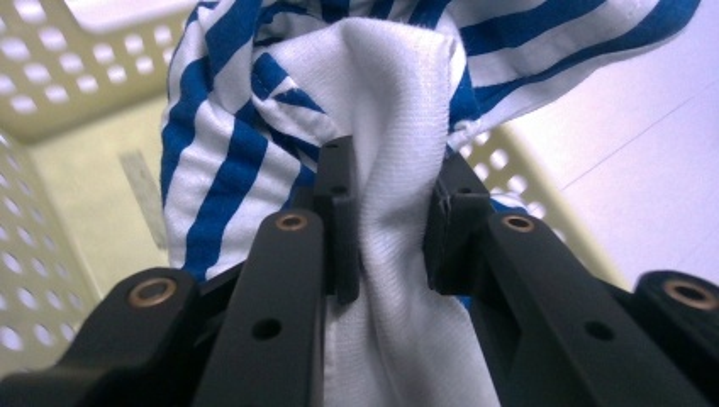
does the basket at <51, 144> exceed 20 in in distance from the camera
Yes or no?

No.

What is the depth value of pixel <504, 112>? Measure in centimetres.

11 cm.

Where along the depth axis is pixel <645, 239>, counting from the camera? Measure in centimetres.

27 cm.

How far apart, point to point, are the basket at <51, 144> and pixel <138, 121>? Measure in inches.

2 in.

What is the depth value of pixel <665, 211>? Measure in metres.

0.28 m.

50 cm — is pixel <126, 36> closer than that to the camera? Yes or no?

Yes.

